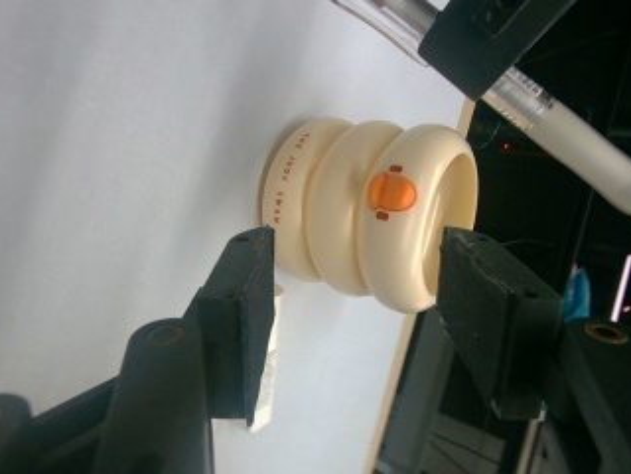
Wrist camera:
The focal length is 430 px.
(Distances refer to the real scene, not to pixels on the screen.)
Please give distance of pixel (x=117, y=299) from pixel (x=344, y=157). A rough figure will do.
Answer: ~12 cm
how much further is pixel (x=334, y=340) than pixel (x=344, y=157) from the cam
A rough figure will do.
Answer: ~14 cm
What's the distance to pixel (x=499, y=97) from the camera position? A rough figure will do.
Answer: ~12 cm
